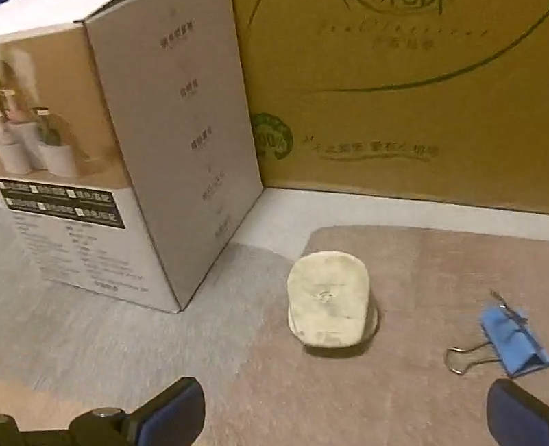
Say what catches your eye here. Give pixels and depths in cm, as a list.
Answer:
- white carton [114,128]: 23.0 cm
- cream plug-like block [330,299]: 25.6 cm

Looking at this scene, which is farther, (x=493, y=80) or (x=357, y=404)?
(x=493, y=80)

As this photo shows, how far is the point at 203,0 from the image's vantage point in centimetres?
27.8

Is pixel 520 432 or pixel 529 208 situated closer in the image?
pixel 520 432

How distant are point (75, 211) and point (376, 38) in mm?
202

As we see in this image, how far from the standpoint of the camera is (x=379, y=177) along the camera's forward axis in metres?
0.36

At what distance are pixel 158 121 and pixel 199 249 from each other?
90mm

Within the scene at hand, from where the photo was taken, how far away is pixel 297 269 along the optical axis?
0.26 m

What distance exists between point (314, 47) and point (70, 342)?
9.38 inches

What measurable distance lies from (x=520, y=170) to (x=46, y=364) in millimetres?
328

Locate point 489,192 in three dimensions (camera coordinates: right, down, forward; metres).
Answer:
(0.146, -0.023, 0.331)

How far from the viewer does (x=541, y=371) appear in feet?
0.76

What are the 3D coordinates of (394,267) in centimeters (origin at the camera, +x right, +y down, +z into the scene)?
(7.3, 2.7, 30.8)

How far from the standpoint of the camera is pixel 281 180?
0.39 meters

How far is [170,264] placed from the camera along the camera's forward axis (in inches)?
11.35

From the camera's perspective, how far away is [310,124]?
1.143 feet

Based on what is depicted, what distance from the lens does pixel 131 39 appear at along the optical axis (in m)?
0.23
